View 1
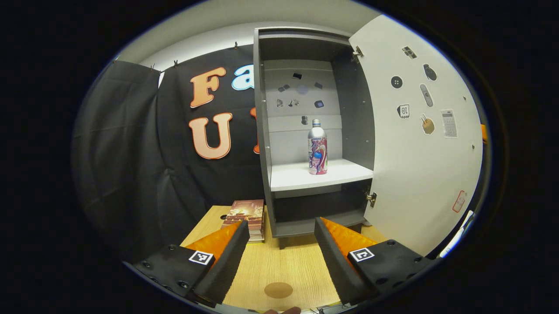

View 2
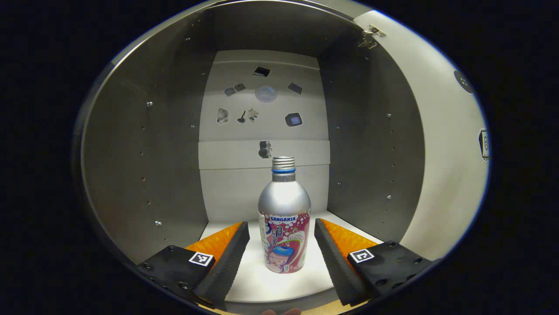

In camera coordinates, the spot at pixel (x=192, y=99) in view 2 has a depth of 24.3 centimetres.
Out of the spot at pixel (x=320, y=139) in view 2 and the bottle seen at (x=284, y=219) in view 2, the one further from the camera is the spot at pixel (x=320, y=139) in view 2.
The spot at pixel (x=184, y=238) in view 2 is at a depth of 16.7 centimetres.
